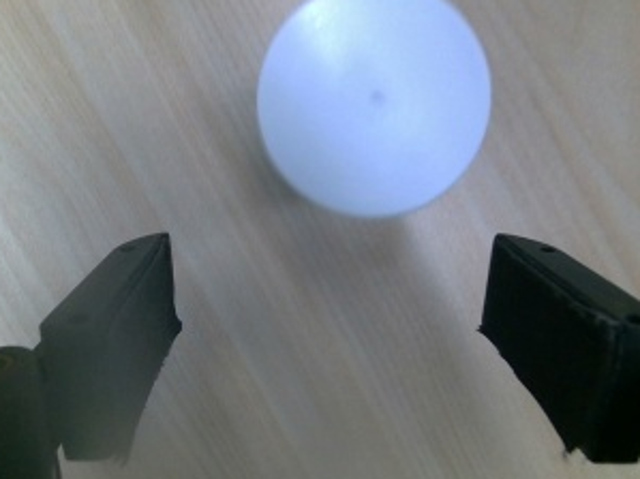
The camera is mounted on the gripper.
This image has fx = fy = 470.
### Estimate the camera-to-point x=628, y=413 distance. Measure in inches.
2.8 inches

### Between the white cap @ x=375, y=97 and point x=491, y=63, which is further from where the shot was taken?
point x=491, y=63

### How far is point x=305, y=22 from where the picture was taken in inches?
3.1 inches

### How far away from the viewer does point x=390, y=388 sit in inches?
5.8 inches

